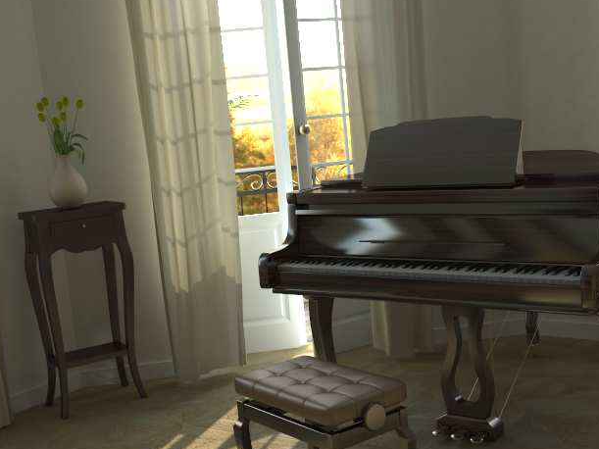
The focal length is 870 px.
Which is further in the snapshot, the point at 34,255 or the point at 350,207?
the point at 34,255

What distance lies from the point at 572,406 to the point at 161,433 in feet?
6.62

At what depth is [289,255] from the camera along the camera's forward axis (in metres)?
4.00

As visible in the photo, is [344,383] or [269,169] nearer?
[344,383]

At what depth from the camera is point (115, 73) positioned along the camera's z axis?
5043 millimetres

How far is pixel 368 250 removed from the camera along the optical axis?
151 inches

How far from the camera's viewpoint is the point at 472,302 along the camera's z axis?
3.34m

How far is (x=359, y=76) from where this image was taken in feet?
16.3

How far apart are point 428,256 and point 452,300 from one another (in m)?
0.31

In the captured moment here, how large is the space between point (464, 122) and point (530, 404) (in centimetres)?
153

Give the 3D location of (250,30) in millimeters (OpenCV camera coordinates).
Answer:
(-306, -1204, 5434)

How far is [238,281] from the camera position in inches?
200

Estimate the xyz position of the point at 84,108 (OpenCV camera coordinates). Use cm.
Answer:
(-125, -68, 504)

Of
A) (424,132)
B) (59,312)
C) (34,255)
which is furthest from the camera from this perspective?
(59,312)

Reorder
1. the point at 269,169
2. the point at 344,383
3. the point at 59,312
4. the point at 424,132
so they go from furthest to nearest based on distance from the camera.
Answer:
the point at 269,169, the point at 59,312, the point at 424,132, the point at 344,383

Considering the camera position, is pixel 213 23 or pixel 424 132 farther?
pixel 213 23

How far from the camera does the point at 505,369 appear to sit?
16.0 ft

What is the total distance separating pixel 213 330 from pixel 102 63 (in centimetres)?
170

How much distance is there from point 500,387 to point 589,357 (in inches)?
28.1

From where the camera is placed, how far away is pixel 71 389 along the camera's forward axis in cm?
514

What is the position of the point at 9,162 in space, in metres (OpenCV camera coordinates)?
(-1.62, -0.35, 4.82)

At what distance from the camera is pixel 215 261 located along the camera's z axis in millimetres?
5147

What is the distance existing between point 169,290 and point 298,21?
5.82ft
